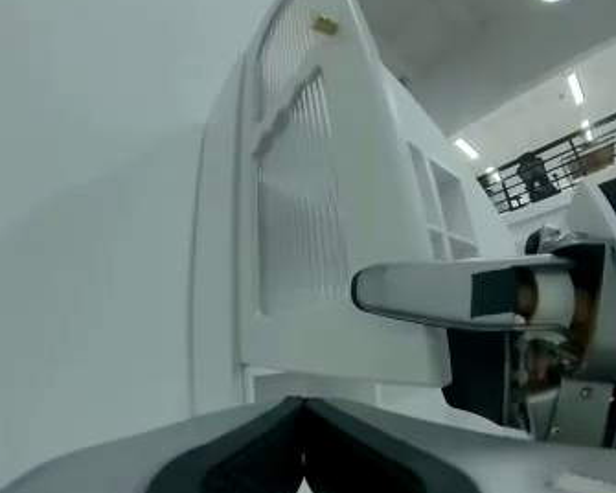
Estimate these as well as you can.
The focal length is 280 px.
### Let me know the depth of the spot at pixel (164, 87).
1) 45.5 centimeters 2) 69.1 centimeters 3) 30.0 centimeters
2

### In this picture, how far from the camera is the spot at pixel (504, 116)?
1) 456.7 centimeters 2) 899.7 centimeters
1

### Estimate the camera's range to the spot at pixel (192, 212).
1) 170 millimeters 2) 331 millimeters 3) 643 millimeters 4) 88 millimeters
3

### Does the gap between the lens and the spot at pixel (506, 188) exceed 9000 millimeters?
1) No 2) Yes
1

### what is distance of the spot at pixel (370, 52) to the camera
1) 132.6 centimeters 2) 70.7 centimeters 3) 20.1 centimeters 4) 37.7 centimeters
3

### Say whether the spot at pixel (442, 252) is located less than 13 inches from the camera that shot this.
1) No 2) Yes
1

